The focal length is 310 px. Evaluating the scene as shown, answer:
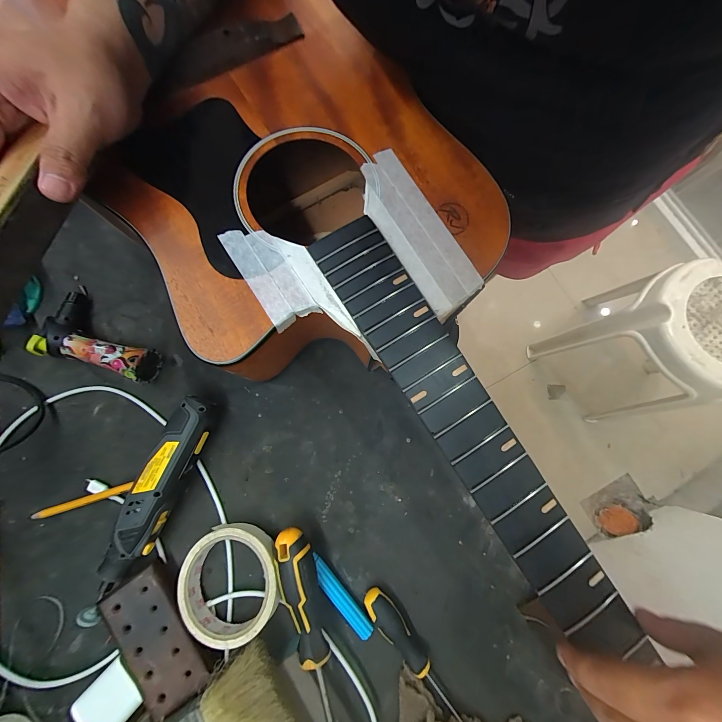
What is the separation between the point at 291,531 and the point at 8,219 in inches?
11.84

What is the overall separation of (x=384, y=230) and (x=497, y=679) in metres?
0.426

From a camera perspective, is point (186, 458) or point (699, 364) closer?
point (186, 458)

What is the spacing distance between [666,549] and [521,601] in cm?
95.8

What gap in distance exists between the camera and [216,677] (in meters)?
0.257

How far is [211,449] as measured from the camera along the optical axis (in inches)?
12.76

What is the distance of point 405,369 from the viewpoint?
231 mm

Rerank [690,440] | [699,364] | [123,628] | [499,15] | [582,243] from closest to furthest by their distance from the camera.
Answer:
[499,15], [123,628], [582,243], [699,364], [690,440]

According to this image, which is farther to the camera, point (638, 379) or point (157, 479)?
point (638, 379)

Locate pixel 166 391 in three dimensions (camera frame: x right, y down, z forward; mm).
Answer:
(-217, 34, 342)

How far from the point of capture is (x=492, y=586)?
0.307 metres

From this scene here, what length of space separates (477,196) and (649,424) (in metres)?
1.303

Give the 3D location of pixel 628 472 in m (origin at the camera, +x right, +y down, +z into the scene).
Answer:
(0.916, 0.382, 1.054)

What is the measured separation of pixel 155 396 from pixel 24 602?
225 mm

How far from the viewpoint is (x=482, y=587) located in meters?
0.307

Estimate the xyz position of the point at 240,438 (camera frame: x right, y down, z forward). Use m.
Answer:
(-0.129, 0.083, 0.331)

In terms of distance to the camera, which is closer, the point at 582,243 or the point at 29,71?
the point at 29,71

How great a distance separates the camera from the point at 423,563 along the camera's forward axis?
1.020 ft

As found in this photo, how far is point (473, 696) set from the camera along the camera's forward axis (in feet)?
0.940

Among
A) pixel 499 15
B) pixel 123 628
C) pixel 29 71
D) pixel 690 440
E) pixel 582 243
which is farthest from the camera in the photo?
pixel 690 440

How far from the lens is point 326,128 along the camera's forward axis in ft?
0.888

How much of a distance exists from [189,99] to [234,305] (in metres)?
0.192

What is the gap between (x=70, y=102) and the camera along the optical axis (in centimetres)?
19.7
